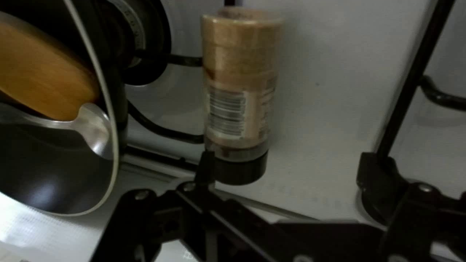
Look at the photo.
The barcode label @ column 227, row 102 is approximately 0.9 inches in width.
Between the metal spoon @ column 91, row 123 and the barcode label @ column 227, row 102, the object deeper in the scene is the metal spoon.
